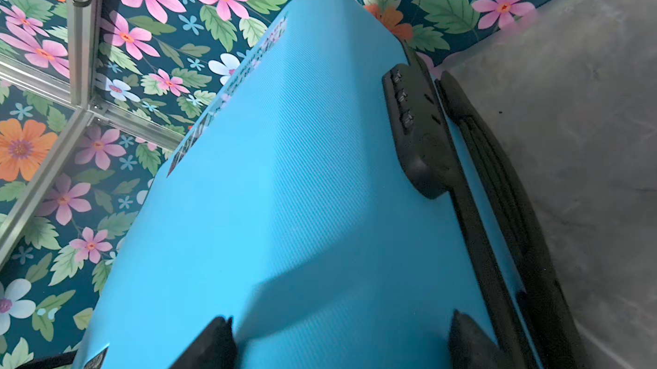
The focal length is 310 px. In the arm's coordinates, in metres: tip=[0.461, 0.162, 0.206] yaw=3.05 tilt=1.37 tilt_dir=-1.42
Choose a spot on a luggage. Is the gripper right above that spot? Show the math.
Luggage: pixel (314, 316)
Going straight down, the gripper lands at: (335, 331)
Offset right in the picture ≈ 0.008 m (as if seen from straight overhead; perspective puts the point's pixel left of the landing spot)
Offset up in the picture ≈ -0.001 m
Picture right, in the arm's axes = (cos(yaw), sin(yaw)) = (cos(3.05), sin(3.05)) = (-0.996, 0.091)
Picture up, in the arm's axes = (-sin(yaw), cos(yaw)) = (-0.091, -0.996)
Move = offset right × picture right + offset up × picture up = 0.008 × (-0.996, 0.091) + (-0.001) × (-0.091, -0.996) = (-0.008, 0.002) m
New position = tip + move = (0.461, 0.162) + (-0.008, 0.002) = (0.453, 0.164) m
Distance to move = √((-0.008)² + 0.002²) = 0.008 m
Lined up (within 0.02 m)? 0.008 < 0.02, so yes
